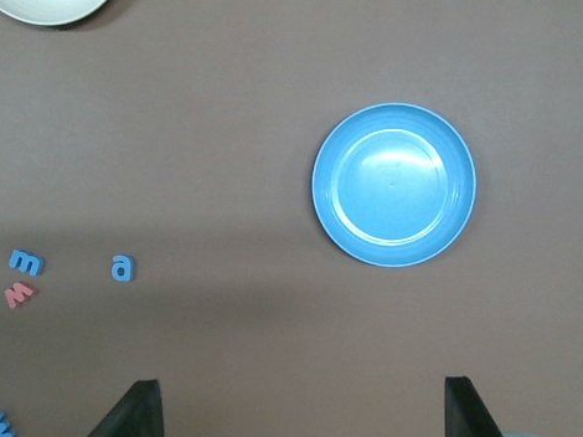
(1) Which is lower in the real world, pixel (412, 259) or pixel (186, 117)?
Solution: pixel (186, 117)
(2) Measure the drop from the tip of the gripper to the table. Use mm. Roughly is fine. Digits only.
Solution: 443
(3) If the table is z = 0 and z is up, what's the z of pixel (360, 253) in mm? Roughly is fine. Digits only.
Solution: 18
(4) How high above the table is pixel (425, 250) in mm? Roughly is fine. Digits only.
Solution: 17
